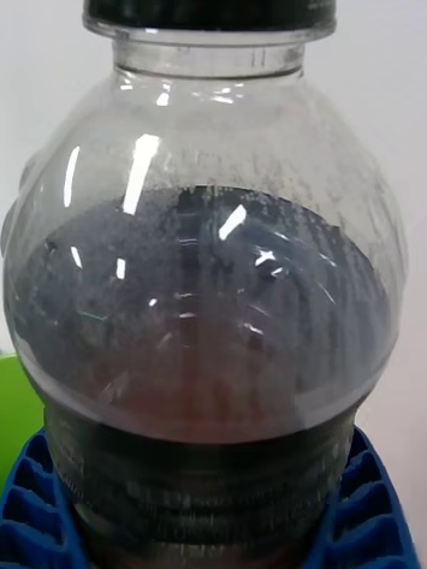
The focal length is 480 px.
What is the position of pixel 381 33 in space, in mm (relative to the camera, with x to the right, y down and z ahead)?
(87, -129, 243)

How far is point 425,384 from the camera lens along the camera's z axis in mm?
312

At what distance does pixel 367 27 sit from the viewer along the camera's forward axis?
0.246 m

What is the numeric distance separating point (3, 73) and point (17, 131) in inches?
2.17

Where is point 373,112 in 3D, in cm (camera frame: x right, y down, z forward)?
(8.8, -9.5, 26.1)

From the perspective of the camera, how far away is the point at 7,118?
18.49 inches

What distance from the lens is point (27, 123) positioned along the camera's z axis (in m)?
0.455

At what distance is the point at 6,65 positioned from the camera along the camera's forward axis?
1.436ft

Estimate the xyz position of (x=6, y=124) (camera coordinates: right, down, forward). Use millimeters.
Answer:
(-214, -166, 475)

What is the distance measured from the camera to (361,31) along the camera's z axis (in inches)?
9.76

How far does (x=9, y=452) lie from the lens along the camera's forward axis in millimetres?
380

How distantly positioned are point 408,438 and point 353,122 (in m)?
0.219

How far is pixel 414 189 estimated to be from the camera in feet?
0.873

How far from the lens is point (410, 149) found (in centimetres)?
25.8
